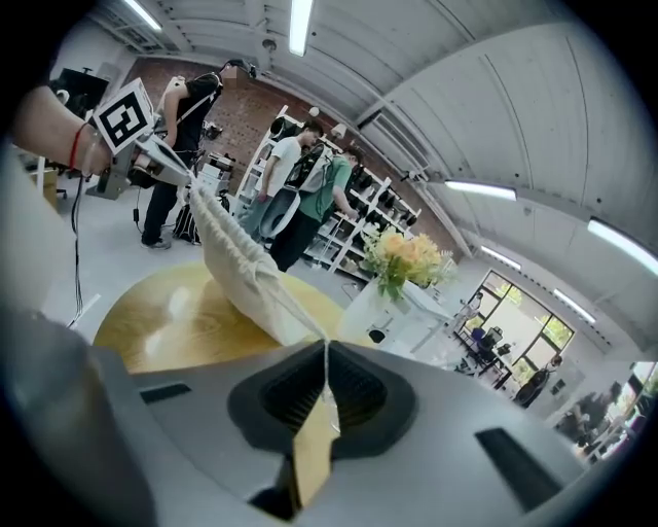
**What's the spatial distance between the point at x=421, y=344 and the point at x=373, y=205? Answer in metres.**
2.27m

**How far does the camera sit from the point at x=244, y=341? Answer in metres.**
0.24m

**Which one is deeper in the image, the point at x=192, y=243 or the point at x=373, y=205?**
The point at x=373, y=205

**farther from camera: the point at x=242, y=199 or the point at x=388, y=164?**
The point at x=388, y=164

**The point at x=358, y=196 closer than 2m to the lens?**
No

